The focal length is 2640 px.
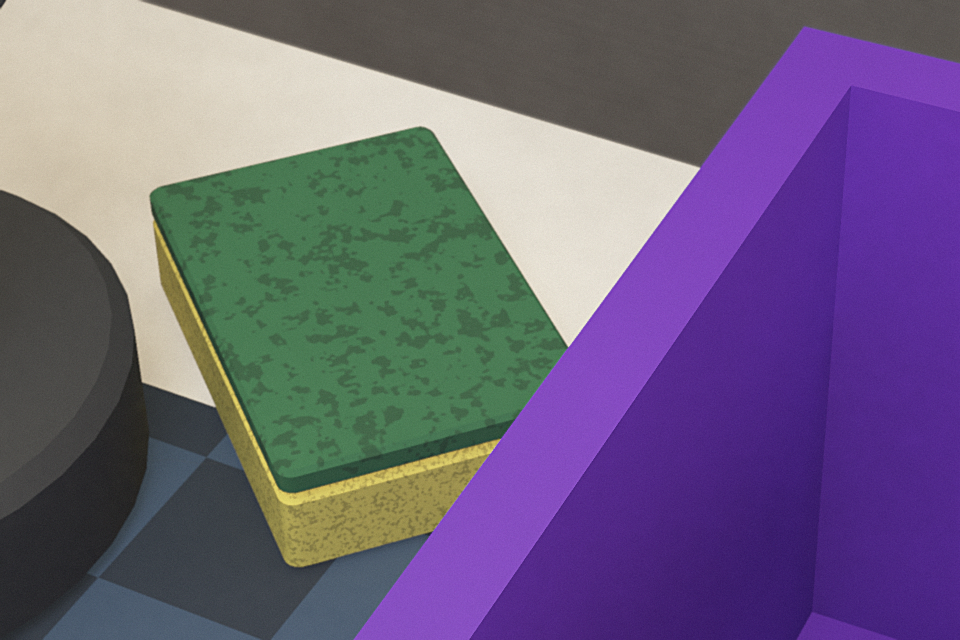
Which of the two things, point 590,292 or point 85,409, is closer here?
point 85,409

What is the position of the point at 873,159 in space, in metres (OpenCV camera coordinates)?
(0.063, -0.026, 0.420)

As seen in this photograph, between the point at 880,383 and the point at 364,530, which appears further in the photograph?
the point at 364,530

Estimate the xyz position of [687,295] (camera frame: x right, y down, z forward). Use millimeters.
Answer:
(29, -3, 374)

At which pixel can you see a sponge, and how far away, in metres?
(352, 333), 0.518 metres

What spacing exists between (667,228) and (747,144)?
0.025 m

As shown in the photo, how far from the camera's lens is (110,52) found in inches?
25.49

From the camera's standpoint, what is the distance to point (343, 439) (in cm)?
49.4

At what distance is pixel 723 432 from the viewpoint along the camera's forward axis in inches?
15.78

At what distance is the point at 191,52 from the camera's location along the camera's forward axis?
2.121 ft

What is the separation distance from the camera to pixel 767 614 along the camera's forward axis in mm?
457

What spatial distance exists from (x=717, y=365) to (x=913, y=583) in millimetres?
102

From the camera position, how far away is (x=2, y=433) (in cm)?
48.4

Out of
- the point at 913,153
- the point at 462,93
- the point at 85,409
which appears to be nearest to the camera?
the point at 913,153

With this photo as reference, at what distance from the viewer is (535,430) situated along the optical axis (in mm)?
352

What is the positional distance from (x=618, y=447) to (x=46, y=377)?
172mm

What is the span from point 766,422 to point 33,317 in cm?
16.0

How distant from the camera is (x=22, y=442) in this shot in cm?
48.2
